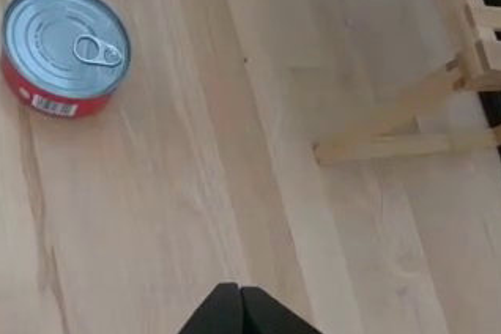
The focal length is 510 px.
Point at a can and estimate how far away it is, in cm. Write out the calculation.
Location: (65, 55)
Edge pixels: (3, 47), (129, 55)
Span in pixels = sqrt((129 - 3)**2 + (55 - 47)**2) = 126 px
Physical span ~ 8.2 cm
Distance = focal length * physical span / span in pixels = 510 * 8.2 / 126 = 33.2 cm
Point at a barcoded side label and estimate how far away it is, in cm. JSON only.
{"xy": [44, 104], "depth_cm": 33.9}
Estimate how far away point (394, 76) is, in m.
0.516
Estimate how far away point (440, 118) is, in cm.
52.9
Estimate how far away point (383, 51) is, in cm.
51.9
